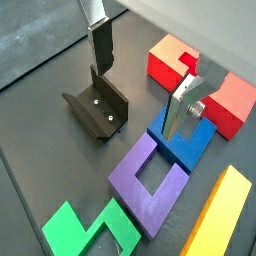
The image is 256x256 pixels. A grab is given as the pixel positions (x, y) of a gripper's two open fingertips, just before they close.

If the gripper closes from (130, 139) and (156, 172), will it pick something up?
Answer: Yes

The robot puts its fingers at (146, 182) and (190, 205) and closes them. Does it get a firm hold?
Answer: Yes

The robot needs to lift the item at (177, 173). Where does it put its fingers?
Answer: [[123, 155], [143, 180]]

